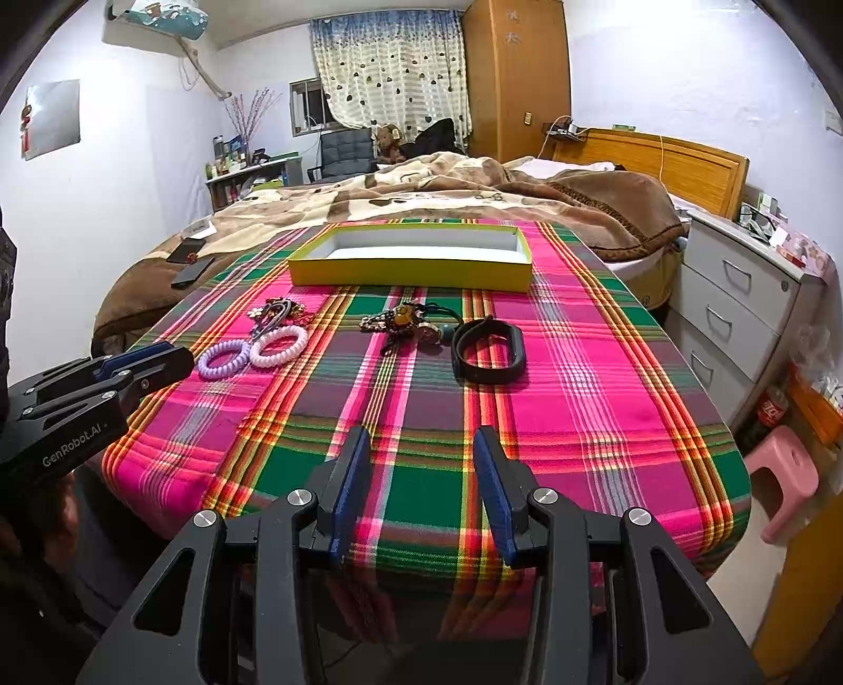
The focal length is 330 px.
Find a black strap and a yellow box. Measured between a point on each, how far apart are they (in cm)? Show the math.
Black strap: pixel (487, 326), depth ≈ 25.6 cm
Yellow box: pixel (493, 262), depth ≈ 31.3 cm
Gap across the image ≈ 7.3 cm
Depth gap = 31.3 - 25.6 = 5.7 cm
Straight-line distance = √(gap across the image² + depth gap²) = √(7.3² + 5.7²) = 9.3 cm
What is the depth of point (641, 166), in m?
1.07
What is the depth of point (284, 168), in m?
2.11
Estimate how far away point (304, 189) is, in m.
1.48
